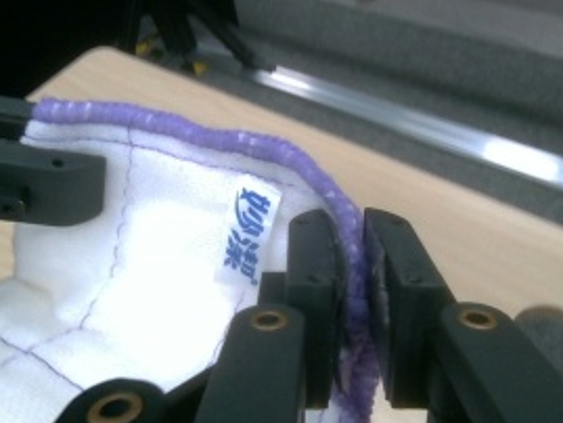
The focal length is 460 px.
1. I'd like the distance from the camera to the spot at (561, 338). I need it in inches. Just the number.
10.6
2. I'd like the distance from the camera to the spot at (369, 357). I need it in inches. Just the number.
3.5
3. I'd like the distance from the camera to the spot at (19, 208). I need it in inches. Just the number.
4.0
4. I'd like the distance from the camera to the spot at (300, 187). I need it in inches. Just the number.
4.3
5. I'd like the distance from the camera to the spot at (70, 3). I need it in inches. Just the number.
46.3
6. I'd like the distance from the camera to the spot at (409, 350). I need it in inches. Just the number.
2.9
